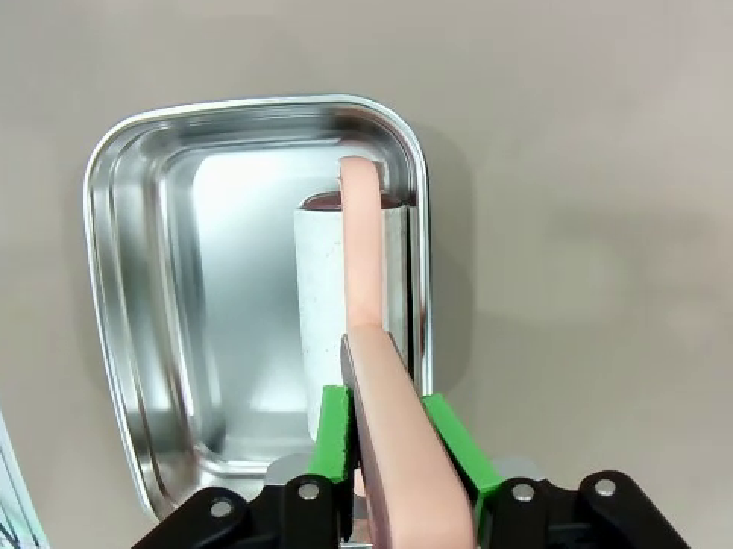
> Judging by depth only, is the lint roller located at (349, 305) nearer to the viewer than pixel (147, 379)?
Yes.
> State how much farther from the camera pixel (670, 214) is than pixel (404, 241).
About 4.0 centimeters.
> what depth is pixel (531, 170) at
About 24.2 centimeters.
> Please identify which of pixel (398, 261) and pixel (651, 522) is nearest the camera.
Pixel (651, 522).
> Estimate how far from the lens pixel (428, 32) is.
About 23.0 centimeters.
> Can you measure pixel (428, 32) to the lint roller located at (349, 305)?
About 13.1 centimeters.
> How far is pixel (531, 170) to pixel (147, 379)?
About 19.8 centimeters.
